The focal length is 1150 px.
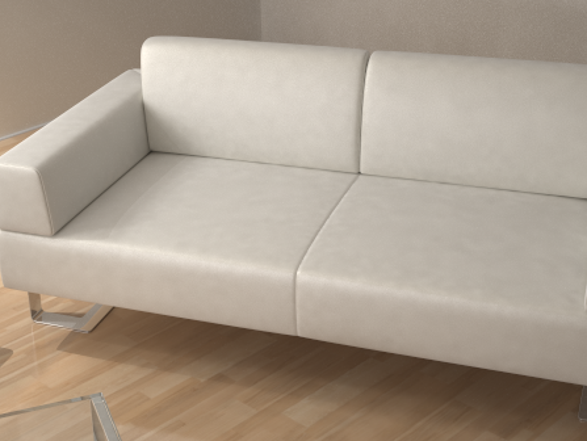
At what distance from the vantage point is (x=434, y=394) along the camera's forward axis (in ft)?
10.2

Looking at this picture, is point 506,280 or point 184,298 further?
point 184,298

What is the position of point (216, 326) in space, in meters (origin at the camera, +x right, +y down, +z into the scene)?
(-0.23, 0.31, 3.43)

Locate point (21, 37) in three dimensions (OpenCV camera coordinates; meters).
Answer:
(-1.15, -0.77, 4.76)

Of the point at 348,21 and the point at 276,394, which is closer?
the point at 276,394

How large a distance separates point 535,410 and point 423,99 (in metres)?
0.90

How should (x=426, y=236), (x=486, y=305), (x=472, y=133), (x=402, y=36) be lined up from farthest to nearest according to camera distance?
1. (x=402, y=36)
2. (x=472, y=133)
3. (x=426, y=236)
4. (x=486, y=305)

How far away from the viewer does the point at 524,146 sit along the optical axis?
3.24m

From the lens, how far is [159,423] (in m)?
3.00

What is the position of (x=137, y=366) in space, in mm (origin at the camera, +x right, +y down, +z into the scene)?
(-437, 405, 3237)

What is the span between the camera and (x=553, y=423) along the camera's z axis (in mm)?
2991

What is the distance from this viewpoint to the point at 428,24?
200 inches

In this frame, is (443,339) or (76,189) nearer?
(443,339)

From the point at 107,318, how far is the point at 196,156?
57 cm

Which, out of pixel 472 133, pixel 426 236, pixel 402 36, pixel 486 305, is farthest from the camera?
pixel 402 36

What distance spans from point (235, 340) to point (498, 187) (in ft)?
2.84

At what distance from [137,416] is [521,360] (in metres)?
0.98

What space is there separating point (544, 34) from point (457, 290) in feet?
7.15

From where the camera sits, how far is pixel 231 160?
3.55 m

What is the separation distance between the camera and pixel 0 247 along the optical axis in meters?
3.20

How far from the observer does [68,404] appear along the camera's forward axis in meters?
2.64

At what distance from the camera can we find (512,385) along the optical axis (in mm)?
3144

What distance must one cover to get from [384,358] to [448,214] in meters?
0.45
